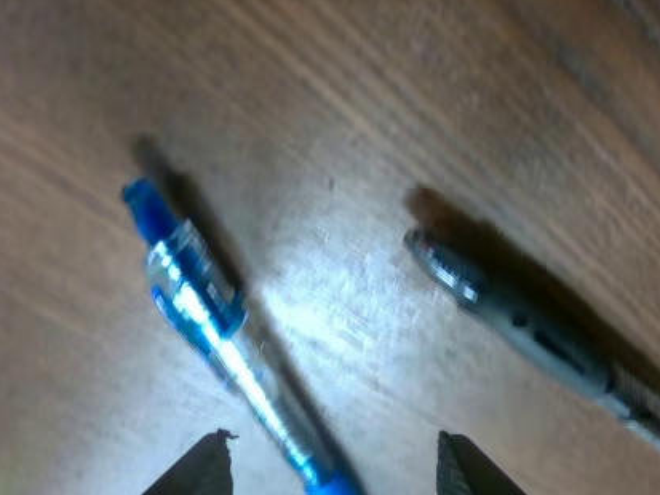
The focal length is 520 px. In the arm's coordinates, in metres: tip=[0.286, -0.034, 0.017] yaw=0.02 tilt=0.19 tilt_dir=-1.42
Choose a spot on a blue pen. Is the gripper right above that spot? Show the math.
Blue pen: pixel (198, 300)
Where the gripper would land: (334, 347)
Offset right in the image ≈ -0.026 m
Offset up in the image ≈ 0.022 m
Image right, in the arm's axes = (cos(yaw), sin(yaw)) = (cos(0.02), sin(0.02)) = (1.000, 0.020)
Image up, in the arm's axes = (-sin(yaw), cos(yaw)) = (-0.020, 1.000)
Move = offset right × image right + offset up × image up = -0.026 × (1.000, 0.020) + 0.022 × (-0.020, 1.000) = (-0.026, 0.021) m
New position = tip + move = (0.286, -0.034) + (-0.026, 0.021) = (0.260, -0.013) m
Length of the move = √((-0.026)² + 0.021²) = 0.033 m
Lined up (within 0.02 m)? 0.033 ≥ 0.02, so no
